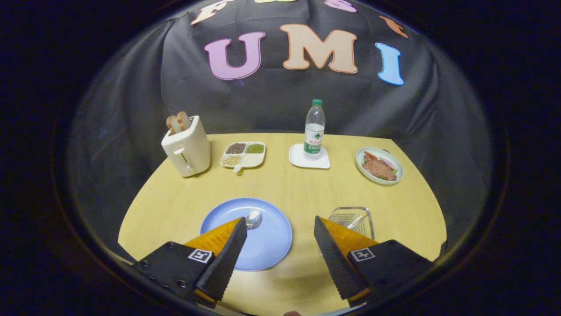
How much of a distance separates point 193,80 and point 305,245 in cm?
88.7

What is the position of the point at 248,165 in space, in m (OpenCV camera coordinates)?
(-0.115, 0.006, 0.467)

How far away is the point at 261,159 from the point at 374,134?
62.3cm

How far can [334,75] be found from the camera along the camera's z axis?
0.48 metres

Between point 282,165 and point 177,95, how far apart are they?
2.435ft

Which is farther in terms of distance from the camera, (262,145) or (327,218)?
(262,145)

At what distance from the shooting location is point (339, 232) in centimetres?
10.4

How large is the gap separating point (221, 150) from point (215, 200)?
27.6 cm

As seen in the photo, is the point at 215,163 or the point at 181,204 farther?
the point at 215,163

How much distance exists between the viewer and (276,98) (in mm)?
591

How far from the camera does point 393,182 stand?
0.36 meters

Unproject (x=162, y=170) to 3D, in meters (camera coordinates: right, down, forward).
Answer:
(-0.523, 0.032, 0.455)

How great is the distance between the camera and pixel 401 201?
328 mm

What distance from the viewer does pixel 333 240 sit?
0.09 metres

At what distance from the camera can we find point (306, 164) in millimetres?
477

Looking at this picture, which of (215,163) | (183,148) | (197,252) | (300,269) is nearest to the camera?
(197,252)

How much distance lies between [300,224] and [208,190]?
289mm

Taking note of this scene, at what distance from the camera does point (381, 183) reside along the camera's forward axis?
1.253ft

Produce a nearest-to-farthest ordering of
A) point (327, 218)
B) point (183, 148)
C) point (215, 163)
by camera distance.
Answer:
point (327, 218), point (183, 148), point (215, 163)

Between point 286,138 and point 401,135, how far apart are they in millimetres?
713

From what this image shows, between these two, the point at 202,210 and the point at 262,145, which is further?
the point at 262,145

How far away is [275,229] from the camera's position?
0.29 metres

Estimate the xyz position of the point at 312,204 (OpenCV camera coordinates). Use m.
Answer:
(0.075, 0.123, 0.356)
